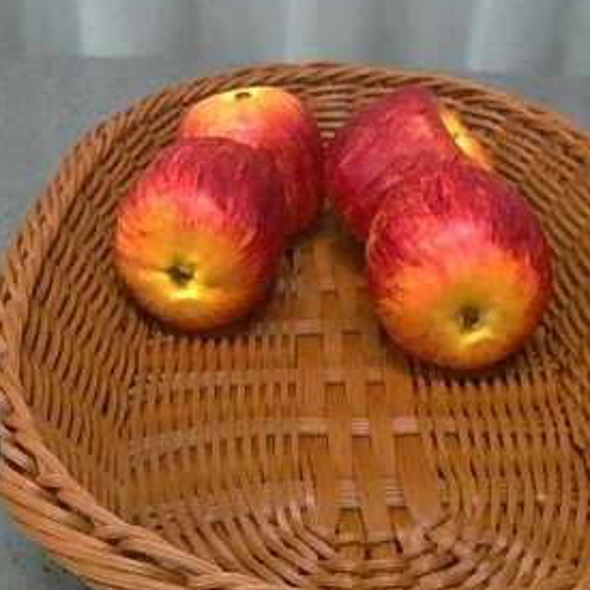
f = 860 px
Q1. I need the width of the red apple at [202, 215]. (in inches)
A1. 2.4 in wide.

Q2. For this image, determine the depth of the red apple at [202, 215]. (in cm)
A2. I'd say 30.0 cm.

